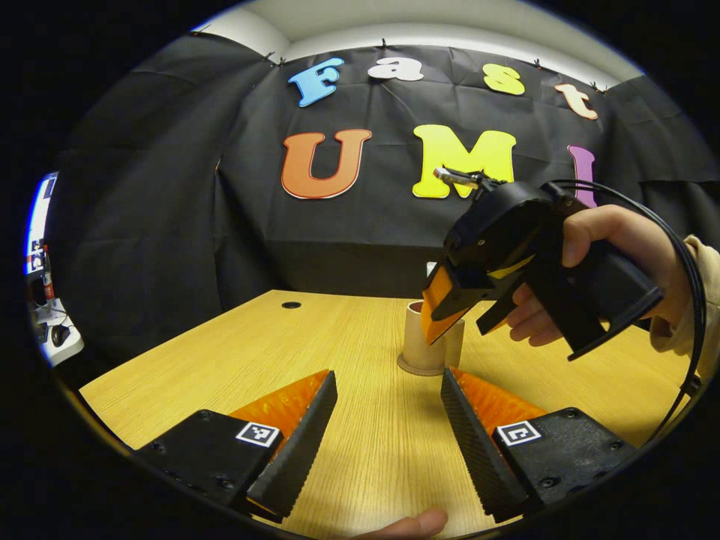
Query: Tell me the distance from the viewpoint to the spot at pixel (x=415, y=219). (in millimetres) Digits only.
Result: 665
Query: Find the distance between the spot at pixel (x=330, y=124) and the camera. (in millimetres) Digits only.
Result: 673
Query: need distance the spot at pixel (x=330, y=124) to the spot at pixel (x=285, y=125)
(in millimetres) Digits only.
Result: 167
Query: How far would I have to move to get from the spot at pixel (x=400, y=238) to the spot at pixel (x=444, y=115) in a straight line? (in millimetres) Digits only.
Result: 512
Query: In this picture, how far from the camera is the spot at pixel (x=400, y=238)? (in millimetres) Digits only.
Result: 675
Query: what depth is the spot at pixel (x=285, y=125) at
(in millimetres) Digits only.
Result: 679
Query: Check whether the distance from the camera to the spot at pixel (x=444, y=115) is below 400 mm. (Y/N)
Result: N.
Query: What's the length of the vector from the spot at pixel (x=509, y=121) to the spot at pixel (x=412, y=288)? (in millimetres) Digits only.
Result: 770
